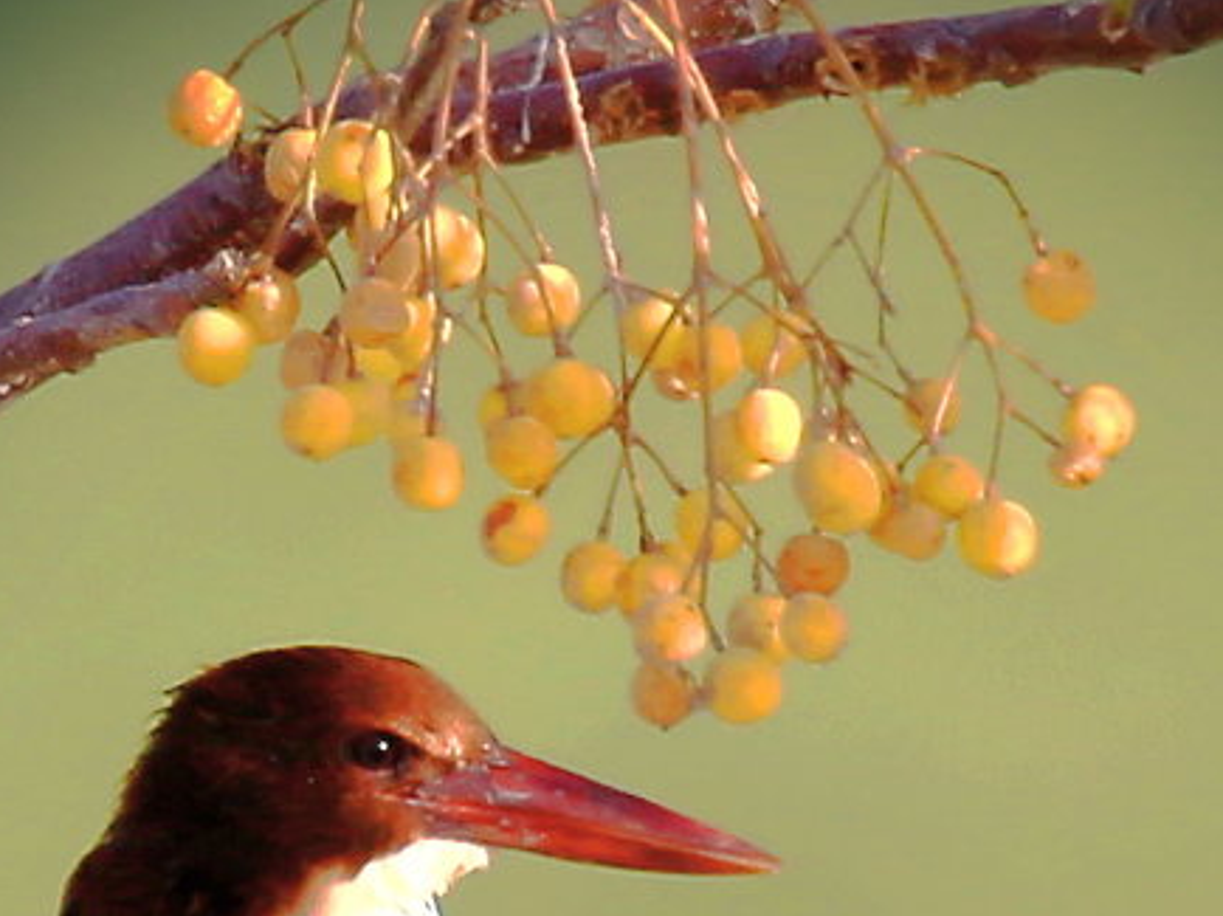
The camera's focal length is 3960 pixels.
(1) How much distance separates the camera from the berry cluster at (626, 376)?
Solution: about 55.2 centimeters
